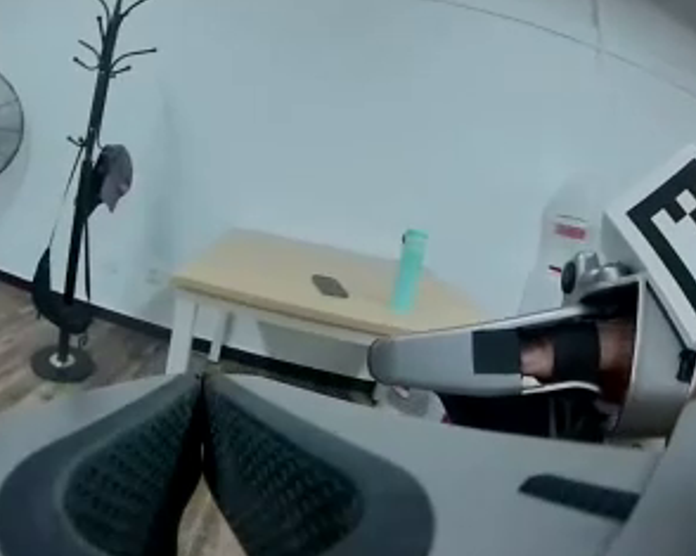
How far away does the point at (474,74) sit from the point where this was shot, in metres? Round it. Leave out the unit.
1.97
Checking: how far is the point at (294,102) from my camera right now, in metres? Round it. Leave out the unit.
1.85
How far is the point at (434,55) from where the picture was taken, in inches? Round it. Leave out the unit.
75
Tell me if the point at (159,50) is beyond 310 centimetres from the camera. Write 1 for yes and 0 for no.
0
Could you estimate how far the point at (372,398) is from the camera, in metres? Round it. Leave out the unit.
2.25
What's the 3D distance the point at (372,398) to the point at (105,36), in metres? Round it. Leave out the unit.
2.37
